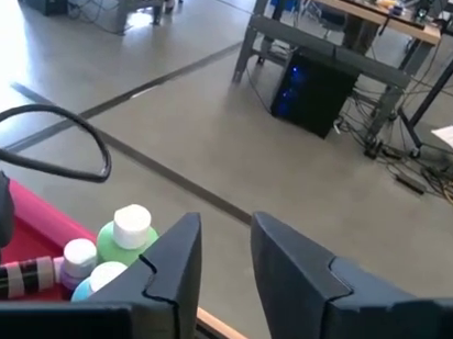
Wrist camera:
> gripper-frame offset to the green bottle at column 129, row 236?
6.2 centimetres left, 8.2 centimetres down, 13.0 centimetres forward
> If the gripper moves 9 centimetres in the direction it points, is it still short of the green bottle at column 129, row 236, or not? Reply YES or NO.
YES
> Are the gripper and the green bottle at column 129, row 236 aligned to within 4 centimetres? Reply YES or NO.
NO
